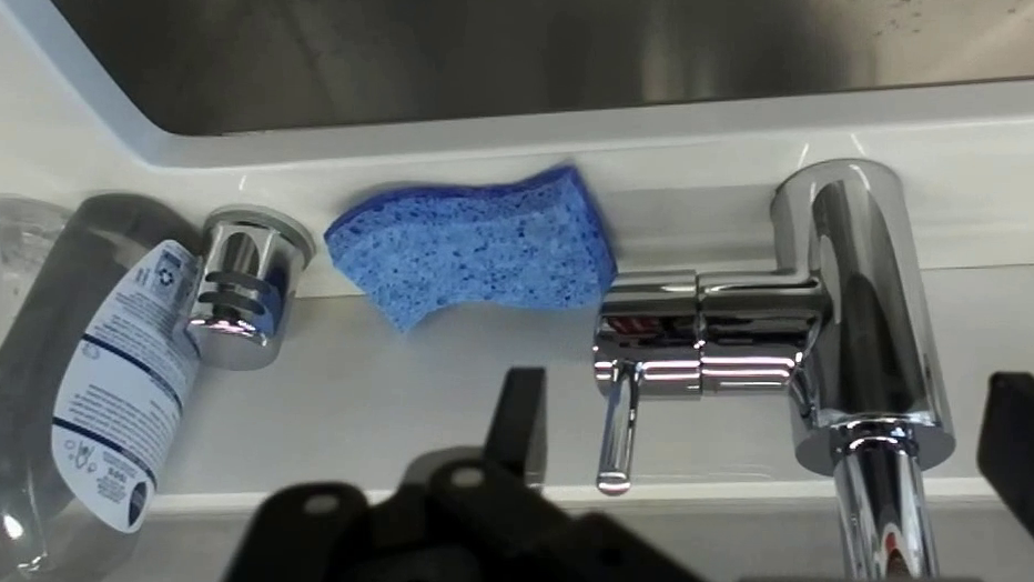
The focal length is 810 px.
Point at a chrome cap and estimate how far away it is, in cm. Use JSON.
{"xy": [253, 288], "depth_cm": 33.4}
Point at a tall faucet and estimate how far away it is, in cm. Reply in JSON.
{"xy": [861, 310], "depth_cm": 28.5}
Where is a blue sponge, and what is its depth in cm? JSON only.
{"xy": [480, 247], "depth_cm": 33.8}
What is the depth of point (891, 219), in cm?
31.1
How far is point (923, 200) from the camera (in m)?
0.34
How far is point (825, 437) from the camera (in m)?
0.27
